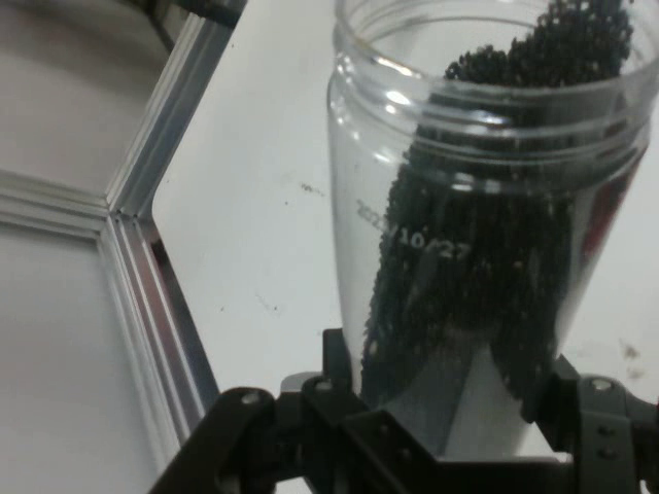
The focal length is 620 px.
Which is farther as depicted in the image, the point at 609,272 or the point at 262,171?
the point at 262,171

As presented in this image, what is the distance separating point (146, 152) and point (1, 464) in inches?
20.69

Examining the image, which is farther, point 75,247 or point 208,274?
point 75,247

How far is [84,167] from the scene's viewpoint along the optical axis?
127.2 cm

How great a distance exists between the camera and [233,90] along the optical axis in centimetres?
72.2

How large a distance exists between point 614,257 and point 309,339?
26.6cm

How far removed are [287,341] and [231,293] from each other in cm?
11.4

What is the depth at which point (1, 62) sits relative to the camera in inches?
56.41

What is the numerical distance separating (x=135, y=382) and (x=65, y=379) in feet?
0.281

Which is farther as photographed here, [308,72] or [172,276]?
[172,276]

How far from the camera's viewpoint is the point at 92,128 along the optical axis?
56.27 inches

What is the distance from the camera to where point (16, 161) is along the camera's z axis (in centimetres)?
115.8

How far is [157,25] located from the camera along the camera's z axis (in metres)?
2.393

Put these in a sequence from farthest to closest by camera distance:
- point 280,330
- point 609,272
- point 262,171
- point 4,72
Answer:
point 4,72
point 262,171
point 280,330
point 609,272

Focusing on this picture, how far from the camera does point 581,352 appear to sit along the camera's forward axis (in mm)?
350

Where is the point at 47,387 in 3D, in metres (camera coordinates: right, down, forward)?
(-0.345, 0.172, 0.769)

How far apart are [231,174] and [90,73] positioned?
117.3 centimetres

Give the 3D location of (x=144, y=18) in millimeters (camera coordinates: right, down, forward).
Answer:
(-697, -865, 2366)

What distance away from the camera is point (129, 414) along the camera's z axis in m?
0.795

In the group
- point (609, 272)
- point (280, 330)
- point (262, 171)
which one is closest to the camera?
point (609, 272)

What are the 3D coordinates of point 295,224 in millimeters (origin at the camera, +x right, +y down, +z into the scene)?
(-32, -21, 580)

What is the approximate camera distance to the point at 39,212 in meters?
0.986

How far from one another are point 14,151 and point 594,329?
3.720 ft
